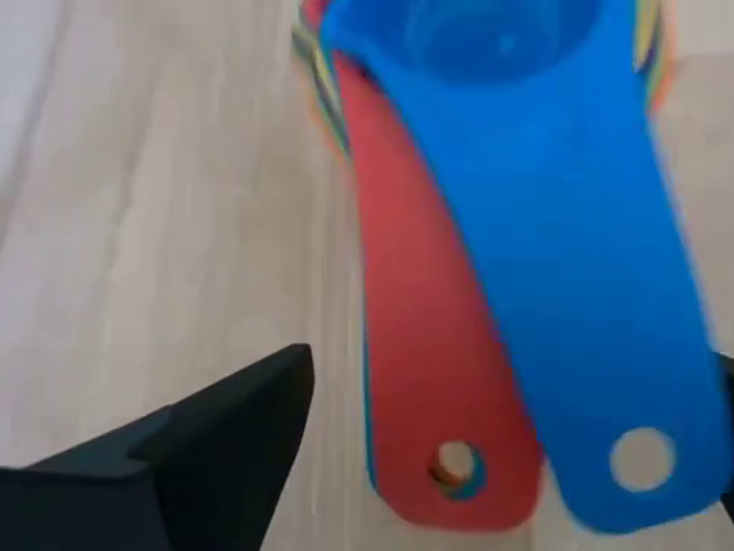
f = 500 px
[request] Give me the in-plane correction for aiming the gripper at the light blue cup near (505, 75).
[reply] Right by 1 millimetre and up by 58 millimetres
